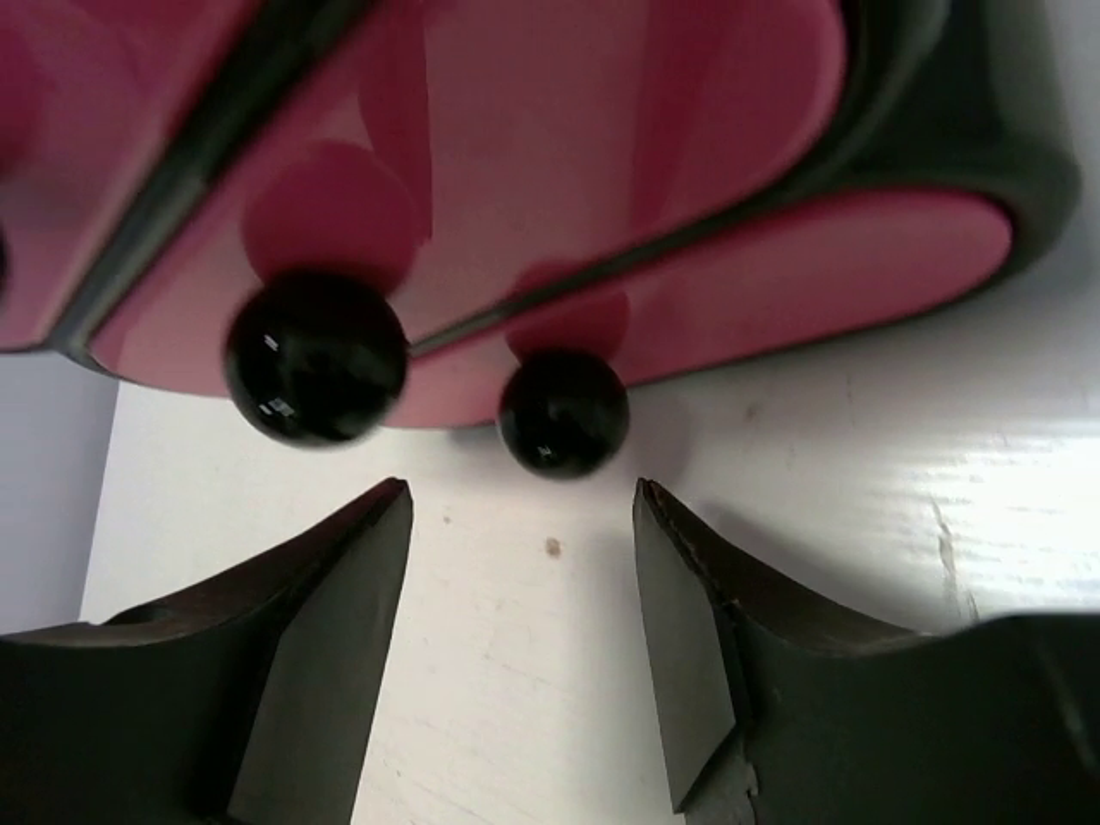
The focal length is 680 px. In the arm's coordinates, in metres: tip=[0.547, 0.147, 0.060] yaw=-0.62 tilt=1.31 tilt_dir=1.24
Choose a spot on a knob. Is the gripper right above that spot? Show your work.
Knob: pixel (315, 348)
Going straight down, the gripper lands at: (522, 497)
Offset right in the picture ~ 0.014 m, after correcting for the viewing angle (in raw pixels, the point is left of the landing spot)
Offset up in the picture ~ 0.015 m
Picture right, in the arm's axes = (cos(yaw), sin(yaw)) = (cos(-0.62), sin(-0.62)) = (0.814, -0.581)
Picture up, in the arm's axes = (-sin(yaw), cos(yaw)) = (0.581, 0.814)
Move = offset right * picture right + offset up * picture up = 0.014 * (0.814, -0.581) + 0.015 * (0.581, 0.814) = (0.020, 0.004) m
Goal = tip + move = (0.547, 0.147) + (0.020, 0.004) = (0.567, 0.151) m
Distance to move = sqrt(0.020**2 + 0.004**2) = 0.02040 m
Lined up (within 0.02 m)? 0.02040 >= 0.02, so no
